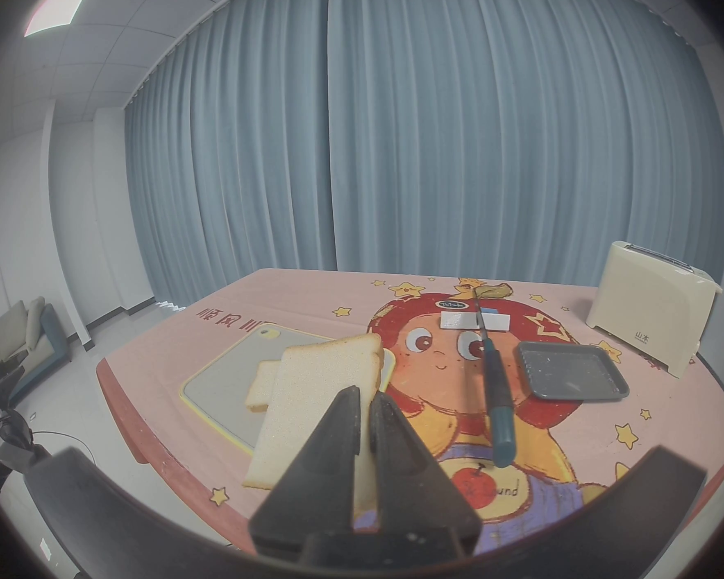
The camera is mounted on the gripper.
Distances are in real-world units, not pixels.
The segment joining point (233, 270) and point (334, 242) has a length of 36.9 inches.
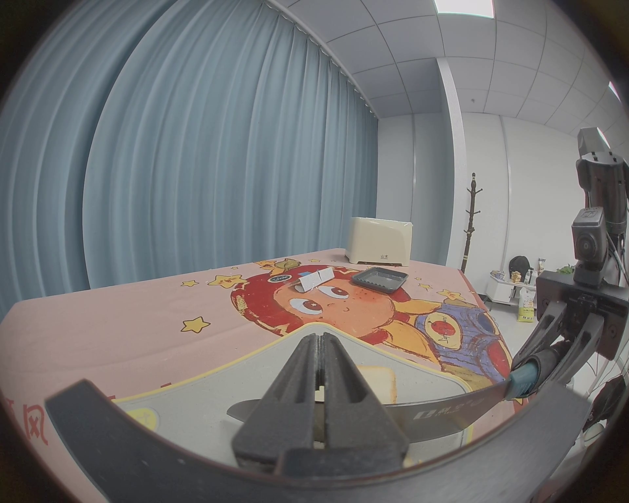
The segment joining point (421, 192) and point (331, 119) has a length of 67.9 inches.
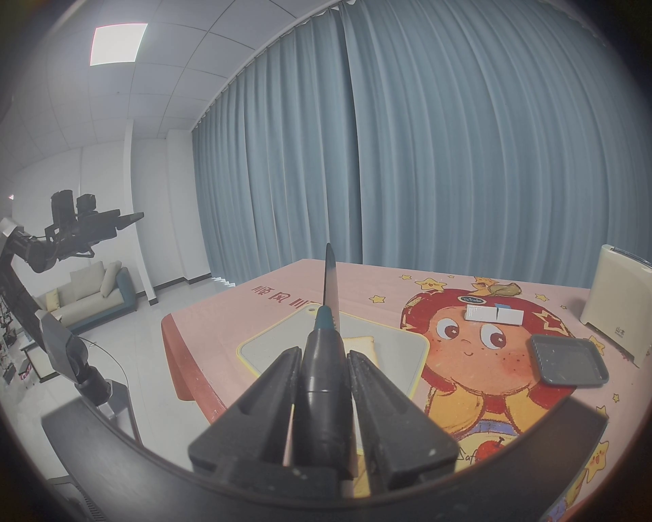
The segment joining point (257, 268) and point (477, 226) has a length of 79.7 inches.
